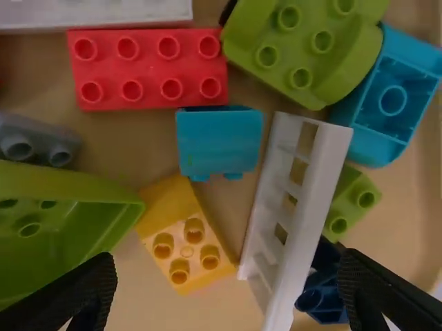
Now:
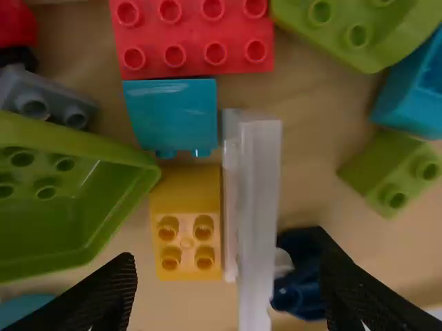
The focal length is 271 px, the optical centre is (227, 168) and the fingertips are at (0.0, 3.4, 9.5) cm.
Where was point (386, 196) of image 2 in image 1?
[330, 221]
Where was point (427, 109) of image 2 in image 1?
[365, 142]
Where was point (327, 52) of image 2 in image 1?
[275, 90]
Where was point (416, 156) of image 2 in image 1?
[355, 185]
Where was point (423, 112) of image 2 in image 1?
[361, 145]
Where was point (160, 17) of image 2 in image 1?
[118, 54]
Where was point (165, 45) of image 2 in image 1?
[122, 80]
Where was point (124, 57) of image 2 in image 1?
[82, 91]
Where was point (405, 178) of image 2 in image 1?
[346, 205]
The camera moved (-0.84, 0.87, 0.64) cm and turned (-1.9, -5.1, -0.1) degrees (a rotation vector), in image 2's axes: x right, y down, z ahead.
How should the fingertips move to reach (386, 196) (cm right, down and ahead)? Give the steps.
Same point in image 1: (330, 221)
Lens distortion: small
Without the rotation = (330, 221) rotated by (1.9, 5.1, 0.1) degrees = (358, 214)
Shift in x = 358 - 386 = -28 px
Pixels from centre = 358 - 227 = 131 px
Depth = (focal length * move right - pixels from centre * move ahead) / shift = (271 * (-0.84) - 131 * 0.64) / (-28) = (-227.64 - 83.84) / (-28) = -311.48 / (-28) = 11.1 cm
Right of the camera = (x - centre x) * depth / focal length = (386 - 227) * 11.1 / 271 = 6.5 cm
Down from the camera = (y - centre y) * depth / focal length = (196 - 168) * 11.1 / 271 = 1.1 cm
Offset = (right, down, depth) - fingertips = (6.5, 1.1, 11.1) - (0.0, 3.4, 9.5) = (6.5, -2.3, 1.6) cm
Between the fingers? no
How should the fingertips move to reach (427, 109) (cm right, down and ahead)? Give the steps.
Same point in image 1: (365, 142)
Lens distortion: small
Without the rotation = (365, 142) rotated by (1.9, 5.1, 0.1) degrees = (398, 132)
Shift in x = 398 - 427 = -29 px
Pixels from centre = 398 - 227 = 171 px
Depth = (focal length * move right - pixels from centre * move ahead) / shift = (271 * (-0.84) - 171 * 0.64) / (-29) = (-227.64 - 109.44) / (-29) = -337.08 / (-29) = 11.6 cm
Right of the camera ~ 8.7 cm
Down from the camera ~ -2.6 cm
Offset = (right, down, depth) - fingertips = (8.7, -2.6, 11.6) - (0.0, 3.4, 9.5) = (8.7, -6.0, 2.1) cm
Between the fingers? no
